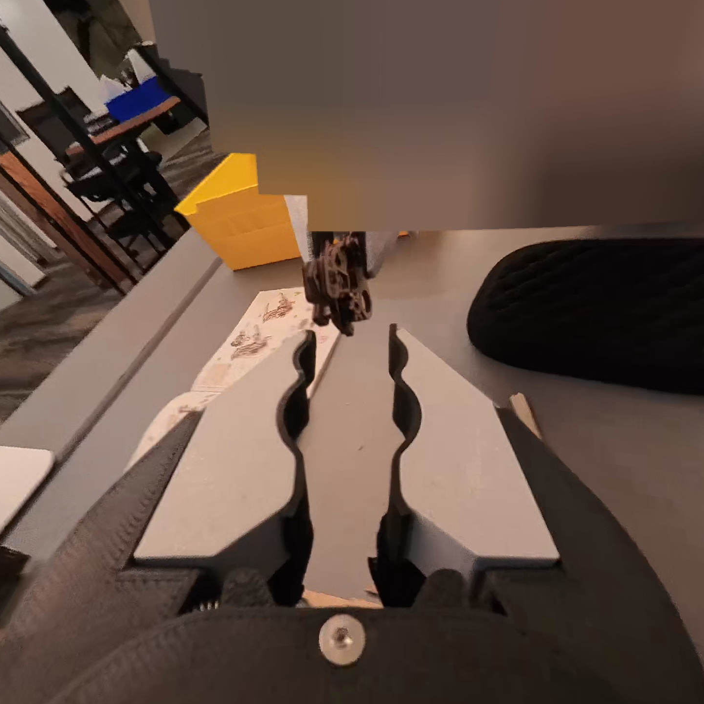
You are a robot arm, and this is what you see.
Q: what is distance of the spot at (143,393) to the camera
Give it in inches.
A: about 16.4 inches
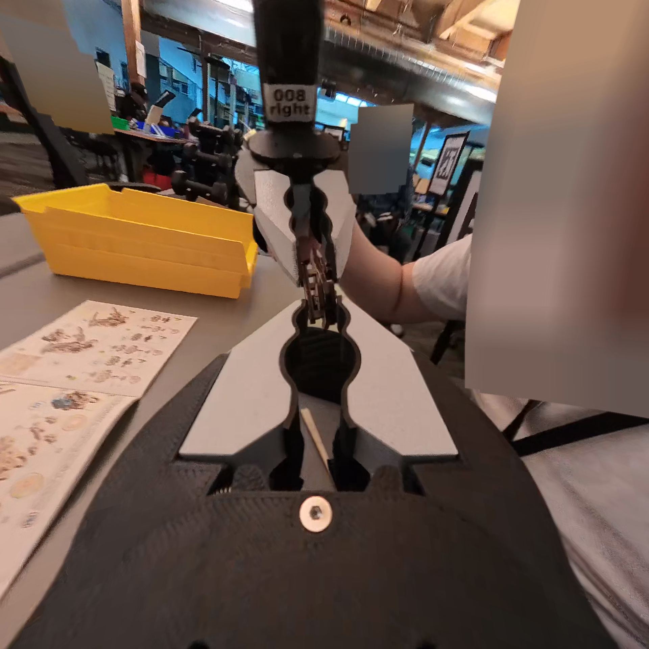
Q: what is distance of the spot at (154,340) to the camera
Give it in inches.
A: about 13.0 inches
